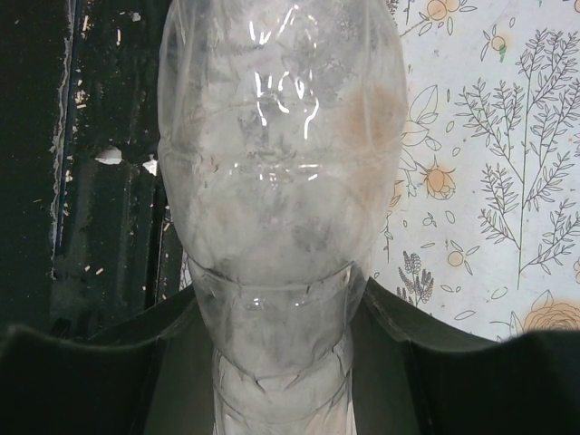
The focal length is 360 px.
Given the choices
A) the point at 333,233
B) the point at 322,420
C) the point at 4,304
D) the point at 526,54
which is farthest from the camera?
the point at 4,304

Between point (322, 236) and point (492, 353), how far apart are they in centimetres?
3.6

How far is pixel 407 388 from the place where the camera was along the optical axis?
6.1 centimetres

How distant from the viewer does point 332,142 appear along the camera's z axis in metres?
0.067

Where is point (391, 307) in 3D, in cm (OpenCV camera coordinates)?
(2.7, 2.3, 9.4)

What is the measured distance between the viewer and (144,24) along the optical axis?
0.229 meters

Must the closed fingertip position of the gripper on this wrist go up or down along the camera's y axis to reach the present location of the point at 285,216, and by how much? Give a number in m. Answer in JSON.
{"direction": "up", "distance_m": 0.020}

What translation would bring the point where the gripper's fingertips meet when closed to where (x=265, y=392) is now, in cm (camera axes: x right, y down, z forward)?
(-0.5, 2.2, -6.5)

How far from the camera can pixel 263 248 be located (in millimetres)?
69

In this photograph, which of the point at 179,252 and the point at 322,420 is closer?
the point at 322,420

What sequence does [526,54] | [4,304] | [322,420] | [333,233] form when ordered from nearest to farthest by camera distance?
[333,233], [322,420], [526,54], [4,304]

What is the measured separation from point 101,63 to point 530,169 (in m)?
0.278

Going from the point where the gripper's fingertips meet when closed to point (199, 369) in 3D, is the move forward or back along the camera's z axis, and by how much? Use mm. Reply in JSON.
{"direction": "back", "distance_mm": 59}

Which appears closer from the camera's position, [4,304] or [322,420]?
[322,420]

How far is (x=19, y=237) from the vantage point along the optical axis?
0.230 m

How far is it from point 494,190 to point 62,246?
27.4cm

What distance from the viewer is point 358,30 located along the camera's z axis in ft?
0.216

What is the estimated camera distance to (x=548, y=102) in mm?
211

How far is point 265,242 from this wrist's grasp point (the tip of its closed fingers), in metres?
0.082

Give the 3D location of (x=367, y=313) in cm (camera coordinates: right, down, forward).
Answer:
(2.0, 2.4, 9.3)

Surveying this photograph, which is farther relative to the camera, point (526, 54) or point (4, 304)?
point (4, 304)

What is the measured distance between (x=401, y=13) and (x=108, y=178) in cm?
21.2

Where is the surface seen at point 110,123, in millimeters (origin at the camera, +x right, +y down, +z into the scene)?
(-117, -64, 230)

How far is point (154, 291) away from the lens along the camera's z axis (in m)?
0.231

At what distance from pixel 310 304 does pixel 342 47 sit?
5.1cm

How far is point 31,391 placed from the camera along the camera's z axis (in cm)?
3.7
